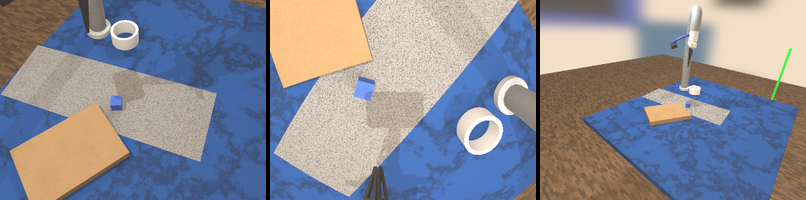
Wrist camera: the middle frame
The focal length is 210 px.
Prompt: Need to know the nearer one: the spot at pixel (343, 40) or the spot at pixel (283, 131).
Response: The spot at pixel (343, 40).

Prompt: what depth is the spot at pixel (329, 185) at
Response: 48.2 cm.

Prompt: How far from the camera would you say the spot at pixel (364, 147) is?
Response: 45.6 cm.

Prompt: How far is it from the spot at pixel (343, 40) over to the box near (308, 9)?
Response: 8.5 cm.

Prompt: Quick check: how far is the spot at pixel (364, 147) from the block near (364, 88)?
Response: 14.7 cm.

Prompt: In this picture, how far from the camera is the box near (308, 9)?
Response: 32.0 cm.

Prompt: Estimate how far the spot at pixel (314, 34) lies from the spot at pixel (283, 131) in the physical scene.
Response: 23.0 cm.

